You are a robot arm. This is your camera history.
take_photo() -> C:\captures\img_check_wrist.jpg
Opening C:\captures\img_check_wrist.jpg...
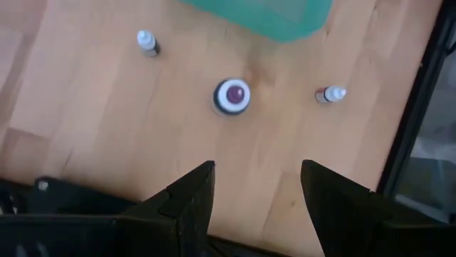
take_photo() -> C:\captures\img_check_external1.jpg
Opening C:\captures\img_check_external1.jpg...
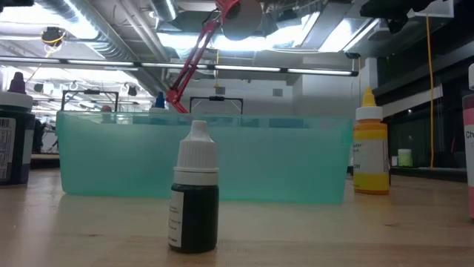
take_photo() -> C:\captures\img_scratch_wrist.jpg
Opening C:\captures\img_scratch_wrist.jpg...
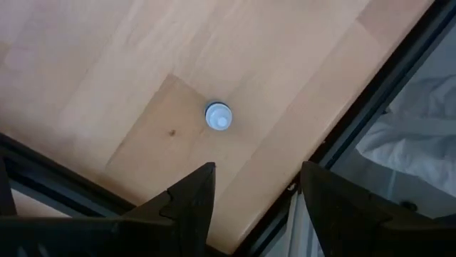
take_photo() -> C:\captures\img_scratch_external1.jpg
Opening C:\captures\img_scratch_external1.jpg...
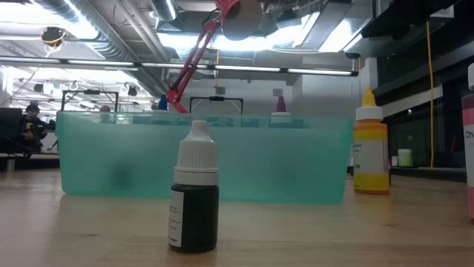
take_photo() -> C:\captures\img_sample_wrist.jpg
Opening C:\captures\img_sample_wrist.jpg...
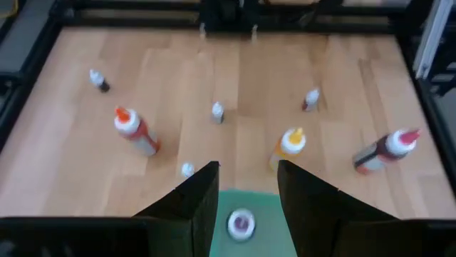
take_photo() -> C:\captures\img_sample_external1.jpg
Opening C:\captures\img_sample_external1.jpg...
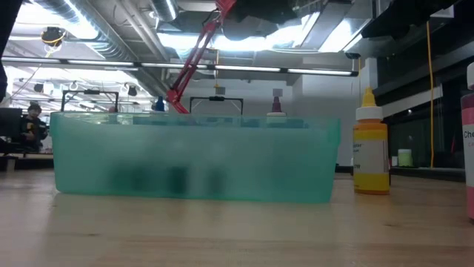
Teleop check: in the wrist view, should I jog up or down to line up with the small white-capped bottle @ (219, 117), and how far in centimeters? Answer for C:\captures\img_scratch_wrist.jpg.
1.1 cm up
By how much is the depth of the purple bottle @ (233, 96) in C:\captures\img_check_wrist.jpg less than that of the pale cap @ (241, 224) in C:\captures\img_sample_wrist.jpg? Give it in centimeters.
5.2 cm
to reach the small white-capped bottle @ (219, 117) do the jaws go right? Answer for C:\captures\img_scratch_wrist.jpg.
No
